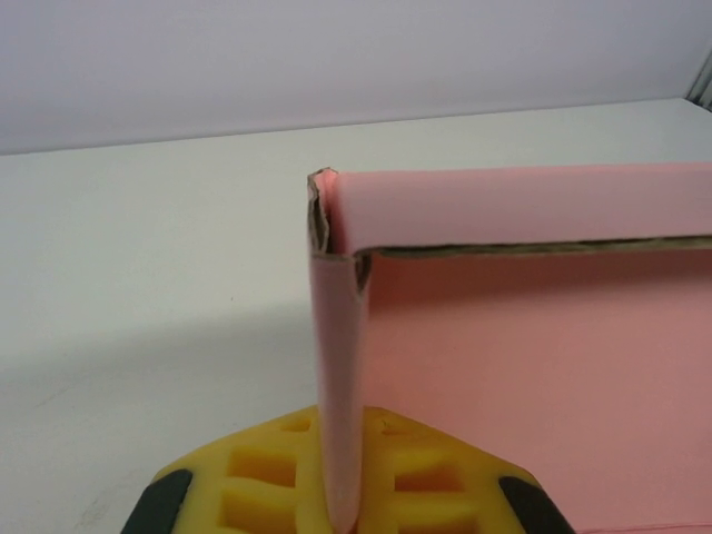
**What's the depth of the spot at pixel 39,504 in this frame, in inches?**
8.2 in

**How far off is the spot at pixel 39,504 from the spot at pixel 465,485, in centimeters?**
23.6 cm

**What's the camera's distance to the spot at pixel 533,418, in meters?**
0.125 m

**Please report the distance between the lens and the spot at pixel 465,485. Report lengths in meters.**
0.062 m

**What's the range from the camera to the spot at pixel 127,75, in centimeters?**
45.8 cm

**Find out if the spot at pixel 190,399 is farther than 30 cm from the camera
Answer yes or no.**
no

